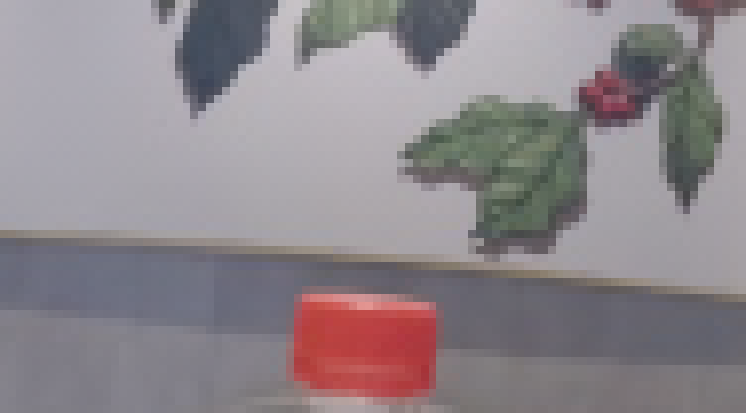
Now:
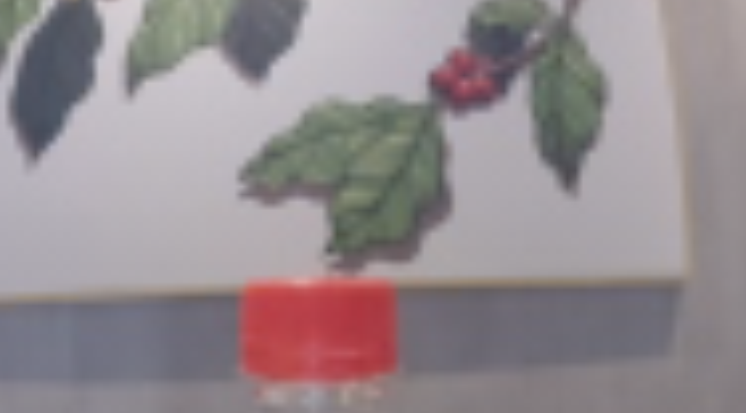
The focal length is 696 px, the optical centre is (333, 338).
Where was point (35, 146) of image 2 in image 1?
[201, 98]
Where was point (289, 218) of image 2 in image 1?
[442, 200]
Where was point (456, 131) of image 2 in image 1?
[597, 142]
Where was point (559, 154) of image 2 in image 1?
[680, 176]
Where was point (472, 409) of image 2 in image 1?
[578, 393]
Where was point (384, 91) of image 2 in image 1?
[539, 96]
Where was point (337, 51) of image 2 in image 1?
[499, 53]
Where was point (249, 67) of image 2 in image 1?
[419, 55]
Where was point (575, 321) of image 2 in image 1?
[673, 326]
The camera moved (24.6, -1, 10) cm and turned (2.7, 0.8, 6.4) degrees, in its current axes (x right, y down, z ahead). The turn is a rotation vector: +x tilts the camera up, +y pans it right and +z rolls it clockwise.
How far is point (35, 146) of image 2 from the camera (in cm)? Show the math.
Match in image 1: (201, 98)
Lens distortion: too large to triangulate
Estimated depth ≈ 122.2 cm
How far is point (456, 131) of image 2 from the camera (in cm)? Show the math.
Match in image 1: (597, 142)
Lens distortion: too large to triangulate
Estimated depth ≈ 123.4 cm
